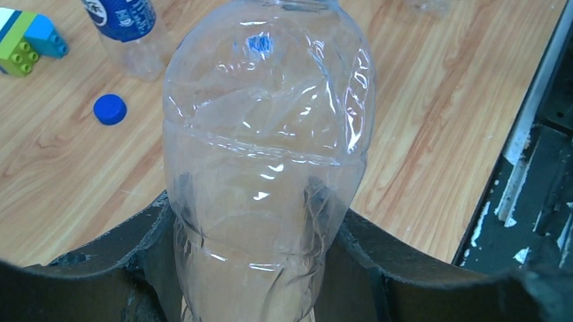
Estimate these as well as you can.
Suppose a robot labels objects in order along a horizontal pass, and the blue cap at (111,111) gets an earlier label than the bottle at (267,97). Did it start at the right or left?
left

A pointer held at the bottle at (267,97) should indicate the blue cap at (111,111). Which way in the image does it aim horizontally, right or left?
left

